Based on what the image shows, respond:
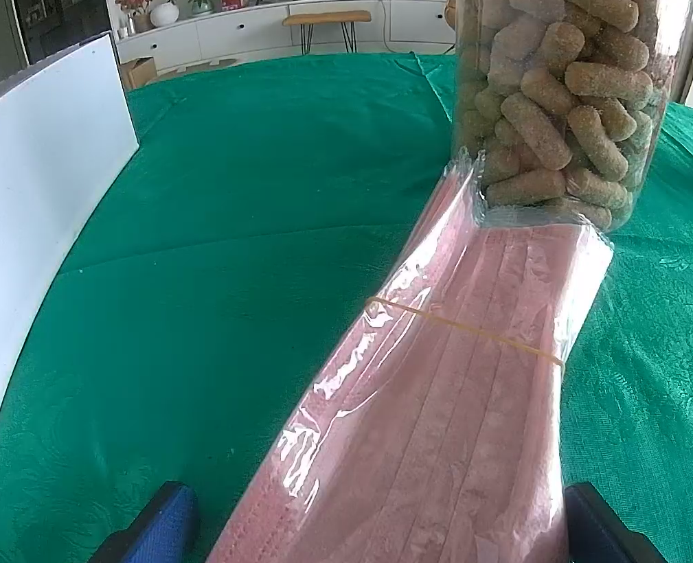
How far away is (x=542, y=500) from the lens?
0.277 feet

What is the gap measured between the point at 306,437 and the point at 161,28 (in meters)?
3.000

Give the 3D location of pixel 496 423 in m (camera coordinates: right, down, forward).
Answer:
(0.040, 0.037, 0.102)

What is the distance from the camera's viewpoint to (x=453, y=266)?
0.152 metres

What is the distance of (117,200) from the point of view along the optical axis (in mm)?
242

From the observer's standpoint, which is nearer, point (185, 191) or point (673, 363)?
point (673, 363)

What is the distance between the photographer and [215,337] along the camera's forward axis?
153 mm

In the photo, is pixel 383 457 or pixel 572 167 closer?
pixel 383 457

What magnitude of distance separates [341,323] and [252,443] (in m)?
0.055

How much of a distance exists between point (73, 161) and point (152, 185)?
0.057 m

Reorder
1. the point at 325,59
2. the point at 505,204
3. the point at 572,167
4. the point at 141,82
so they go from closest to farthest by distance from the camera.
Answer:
the point at 572,167 → the point at 505,204 → the point at 325,59 → the point at 141,82

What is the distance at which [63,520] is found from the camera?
10.1 centimetres

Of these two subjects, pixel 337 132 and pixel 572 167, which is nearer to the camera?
pixel 572 167

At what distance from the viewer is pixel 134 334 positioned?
158mm

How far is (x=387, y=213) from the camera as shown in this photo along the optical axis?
204 millimetres

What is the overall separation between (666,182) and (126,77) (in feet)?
9.091

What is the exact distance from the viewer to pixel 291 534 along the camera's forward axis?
0.089 m

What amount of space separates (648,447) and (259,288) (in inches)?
6.27

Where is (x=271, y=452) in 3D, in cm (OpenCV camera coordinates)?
(-1.9, 4.2, 9.9)

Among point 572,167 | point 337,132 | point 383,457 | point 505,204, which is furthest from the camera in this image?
point 337,132

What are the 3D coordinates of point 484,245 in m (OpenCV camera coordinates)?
(0.053, -0.015, 0.158)

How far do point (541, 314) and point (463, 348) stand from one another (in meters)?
0.028

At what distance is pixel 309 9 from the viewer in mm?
2190
